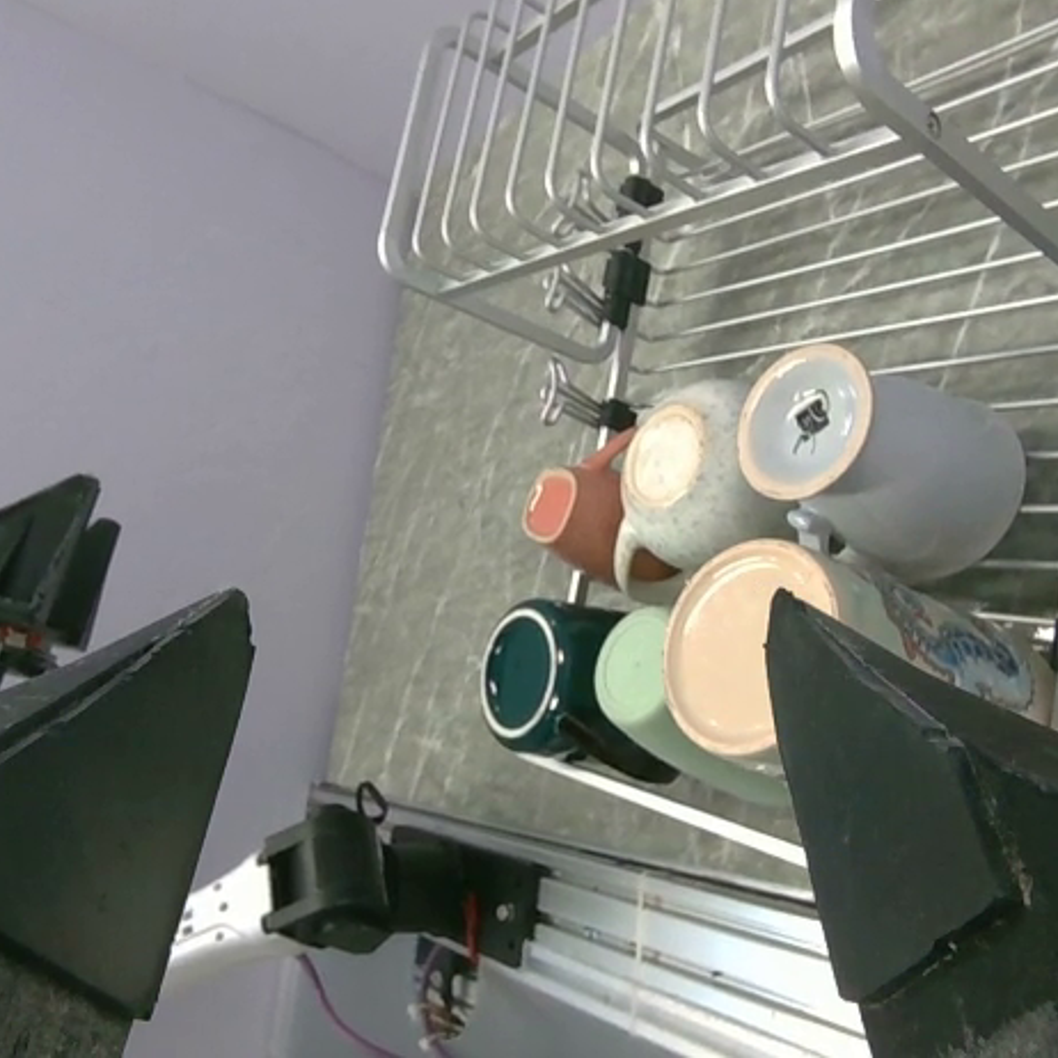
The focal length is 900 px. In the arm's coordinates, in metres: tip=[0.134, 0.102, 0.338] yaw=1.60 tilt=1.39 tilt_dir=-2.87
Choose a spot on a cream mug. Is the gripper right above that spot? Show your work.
Cream mug: pixel (901, 468)
Spot straight below the gripper: right of the image
Offset right in the image: about -0.054 m
Offset up in the image: about 0.110 m
Image right, in the arm's axes = (cos(yaw), sin(yaw)) = (cos(1.60), sin(1.60)) = (-0.029, 1.000)
Image up, in the arm's axes = (-sin(yaw), cos(yaw)) = (-1.000, -0.029)
Move = offset right * image right + offset up * image up = -0.054 * (-0.029, 1.000) + 0.110 * (-1.000, -0.029) = (-0.108, -0.057) m
Target = tip + move = (0.134, 0.102) + (-0.108, -0.057) = (0.026, 0.045) m
Distance to move = sqrt((-0.108)^2 + (-0.057)^2) = 0.122 m
Lined up (within 0.02 m)? 0.122 >= 0.02, so no
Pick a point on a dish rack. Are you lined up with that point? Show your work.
Dish rack: pixel (855, 154)
Spot straight below the gripper: right of the image
Offset right in the image: about 0.001 m
Offset up in the image: about 0.175 m
Image right, in the arm's axes = (cos(yaw), sin(yaw)) = (cos(1.60), sin(1.60)) = (-0.029, 1.000)
Image up, in the arm's axes = (-sin(yaw), cos(yaw)) = (-1.000, -0.029)
Move = offset right * image right + offset up * image up = 0.001 * (-0.029, 1.000) + 0.175 * (-1.000, -0.029) = (-0.175, -0.004) m
Target = tip + move = (0.134, 0.102) + (-0.175, -0.004) = (-0.041, 0.098) m
Distance to move = sqrt((-0.175)^2 + (-0.004)^2) = 0.175 m
Lined up (within 0.02 m)? 0.175 >= 0.02, so no
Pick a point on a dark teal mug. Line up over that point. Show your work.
Dark teal mug: pixel (541, 701)
Spot straight below the gripper: right of the image
Offset right in the image: about -0.252 m
Offset up in the image: about 0.045 m
Image right, in the arm's axes = (cos(yaw), sin(yaw)) = (cos(1.60), sin(1.60)) = (-0.029, 1.000)
Image up, in the arm's axes = (-sin(yaw), cos(yaw)) = (-1.000, -0.029)
Move = offset right * image right + offset up * image up = -0.252 * (-0.029, 1.000) + 0.045 * (-1.000, -0.029) = (-0.038, -0.253) m
Target = tip + move = (0.134, 0.102) + (-0.038, -0.253) = (0.096, -0.151) m
Distance to move = sqrt((-0.038)^2 + (-0.253)^2) = 0.256 m
Already lined up (within 0.02 m)? 0.256 >= 0.02, so no
